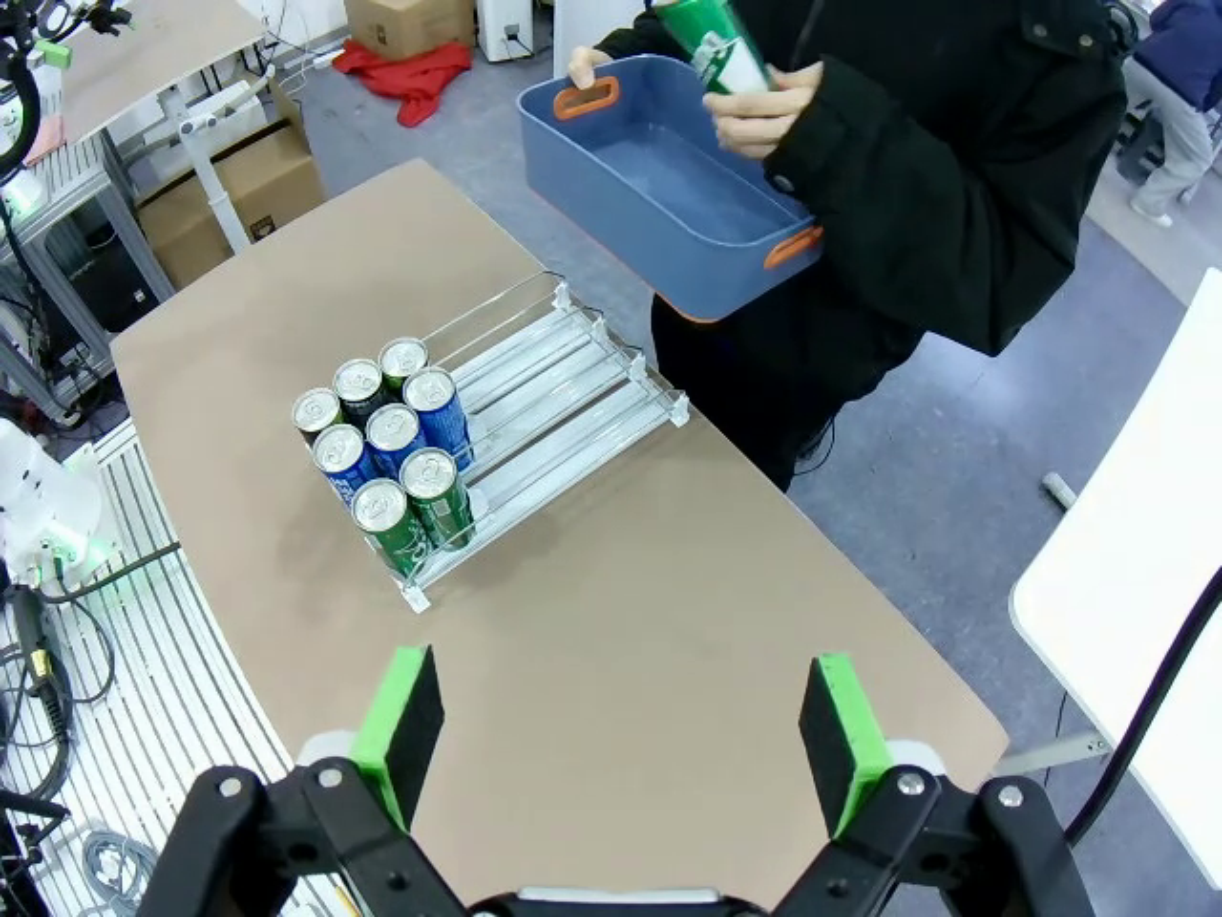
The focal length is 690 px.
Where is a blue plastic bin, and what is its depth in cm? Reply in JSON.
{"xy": [638, 138], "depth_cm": 68.2}
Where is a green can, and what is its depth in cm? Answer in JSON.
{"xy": [430, 478], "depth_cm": 60.1}
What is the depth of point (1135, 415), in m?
0.837
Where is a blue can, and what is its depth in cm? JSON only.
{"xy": [340, 453], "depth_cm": 60.8}
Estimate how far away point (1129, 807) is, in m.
1.316
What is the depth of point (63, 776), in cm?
67.0
